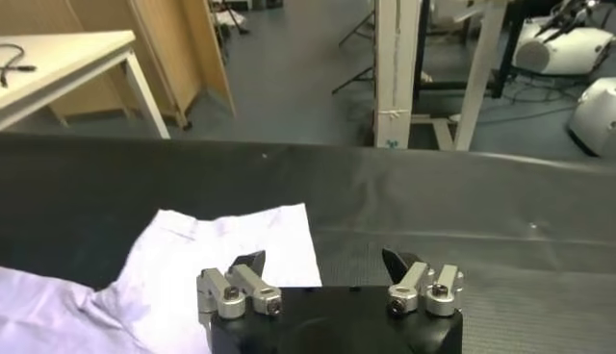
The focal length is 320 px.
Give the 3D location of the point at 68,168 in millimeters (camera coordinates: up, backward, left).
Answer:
(18, -422, 324)

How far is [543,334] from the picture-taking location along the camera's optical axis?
0.698ft

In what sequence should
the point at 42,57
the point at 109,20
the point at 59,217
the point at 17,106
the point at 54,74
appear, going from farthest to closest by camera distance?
1. the point at 109,20
2. the point at 42,57
3. the point at 54,74
4. the point at 17,106
5. the point at 59,217

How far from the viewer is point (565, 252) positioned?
0.255 metres

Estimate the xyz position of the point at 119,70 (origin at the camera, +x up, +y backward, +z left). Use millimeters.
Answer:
(700, -1968, 1192)

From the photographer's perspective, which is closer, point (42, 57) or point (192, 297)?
point (192, 297)

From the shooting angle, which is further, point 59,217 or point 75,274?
point 59,217

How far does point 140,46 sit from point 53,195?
5.582ft

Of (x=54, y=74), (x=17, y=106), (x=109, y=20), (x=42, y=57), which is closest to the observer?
(x=17, y=106)

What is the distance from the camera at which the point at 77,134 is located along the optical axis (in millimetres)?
2020

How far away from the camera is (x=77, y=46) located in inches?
36.11

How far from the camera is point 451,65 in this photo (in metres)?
2.448

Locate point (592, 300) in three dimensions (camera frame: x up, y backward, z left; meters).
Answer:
(-0.085, -0.226, -0.203)

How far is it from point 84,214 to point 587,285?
47.5 cm

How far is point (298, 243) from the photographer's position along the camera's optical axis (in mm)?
290

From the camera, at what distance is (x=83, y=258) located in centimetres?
30.4

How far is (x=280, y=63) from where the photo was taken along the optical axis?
2.833 m

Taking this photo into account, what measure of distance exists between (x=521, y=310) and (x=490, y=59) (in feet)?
3.704

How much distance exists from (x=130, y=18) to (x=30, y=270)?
1792mm

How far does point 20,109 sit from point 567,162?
3.300 feet

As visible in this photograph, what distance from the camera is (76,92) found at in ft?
6.697

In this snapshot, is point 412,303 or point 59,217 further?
point 59,217

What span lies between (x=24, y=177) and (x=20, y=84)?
0.467 metres
